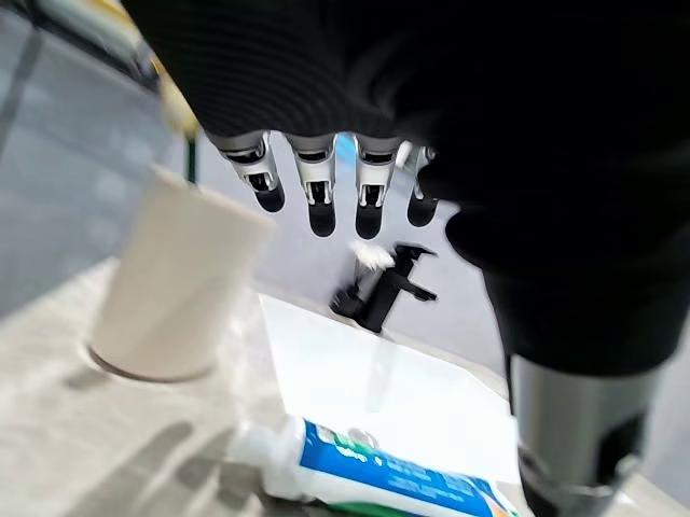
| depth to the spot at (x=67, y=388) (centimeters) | 17.0 |
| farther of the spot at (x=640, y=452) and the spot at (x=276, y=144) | spot at (x=276, y=144) |
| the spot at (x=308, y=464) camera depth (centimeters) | 15.9 |
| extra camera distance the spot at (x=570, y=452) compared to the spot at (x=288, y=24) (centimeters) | 2.3 |
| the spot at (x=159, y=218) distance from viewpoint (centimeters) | 19.3 |
